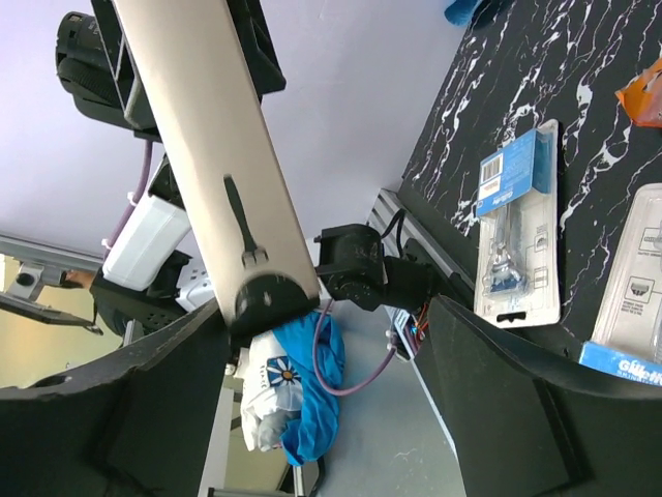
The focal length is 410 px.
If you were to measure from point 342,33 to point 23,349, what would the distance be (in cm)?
260.6

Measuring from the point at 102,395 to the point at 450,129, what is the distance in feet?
1.95

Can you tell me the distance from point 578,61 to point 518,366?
412 millimetres

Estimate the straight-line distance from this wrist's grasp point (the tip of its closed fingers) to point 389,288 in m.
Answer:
0.34

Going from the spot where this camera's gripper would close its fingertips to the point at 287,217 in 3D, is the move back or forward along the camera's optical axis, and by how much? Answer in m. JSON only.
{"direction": "back", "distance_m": 0.025}

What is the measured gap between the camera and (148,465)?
0.08m

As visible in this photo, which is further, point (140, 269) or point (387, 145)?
point (387, 145)

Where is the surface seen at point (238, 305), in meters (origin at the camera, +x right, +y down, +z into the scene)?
(-0.029, 0.016, 0.121)

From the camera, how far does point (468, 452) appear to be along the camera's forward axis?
0.11 m

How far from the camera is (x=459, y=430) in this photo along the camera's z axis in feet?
0.38

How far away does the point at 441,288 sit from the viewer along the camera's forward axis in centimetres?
48.6

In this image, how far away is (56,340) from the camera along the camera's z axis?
7.686ft

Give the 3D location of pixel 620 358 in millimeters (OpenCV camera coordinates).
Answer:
(179, 66, 251)

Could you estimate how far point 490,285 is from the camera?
0.41 m

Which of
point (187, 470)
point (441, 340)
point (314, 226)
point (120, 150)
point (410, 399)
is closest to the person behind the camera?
point (187, 470)

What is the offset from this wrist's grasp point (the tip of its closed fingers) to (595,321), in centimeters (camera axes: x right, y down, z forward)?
(19.5, 3.1, 14.8)

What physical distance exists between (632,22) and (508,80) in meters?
0.15

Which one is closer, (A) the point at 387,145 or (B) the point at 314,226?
(A) the point at 387,145

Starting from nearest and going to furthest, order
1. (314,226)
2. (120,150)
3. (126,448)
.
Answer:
1. (126,448)
2. (120,150)
3. (314,226)

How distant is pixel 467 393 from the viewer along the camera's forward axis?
0.11m

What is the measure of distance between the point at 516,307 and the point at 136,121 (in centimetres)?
33.8

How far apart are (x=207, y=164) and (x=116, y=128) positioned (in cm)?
66.5

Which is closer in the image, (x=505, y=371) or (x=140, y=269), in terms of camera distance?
(x=505, y=371)

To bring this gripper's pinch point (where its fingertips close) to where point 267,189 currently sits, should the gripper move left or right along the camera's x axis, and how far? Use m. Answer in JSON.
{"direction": "left", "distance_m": 0.019}

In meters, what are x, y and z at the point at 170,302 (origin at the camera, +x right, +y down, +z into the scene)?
(-0.208, 0.063, 0.508)

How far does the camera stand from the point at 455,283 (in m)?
0.47

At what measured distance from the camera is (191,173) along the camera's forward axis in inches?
4.74
